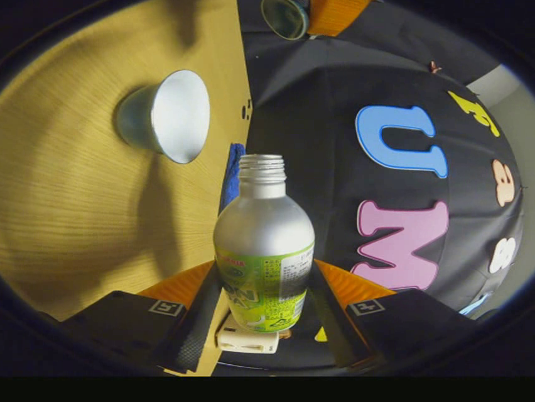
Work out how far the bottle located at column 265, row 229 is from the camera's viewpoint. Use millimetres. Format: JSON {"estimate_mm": 101}
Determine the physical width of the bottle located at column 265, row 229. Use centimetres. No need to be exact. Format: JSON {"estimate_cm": 6}
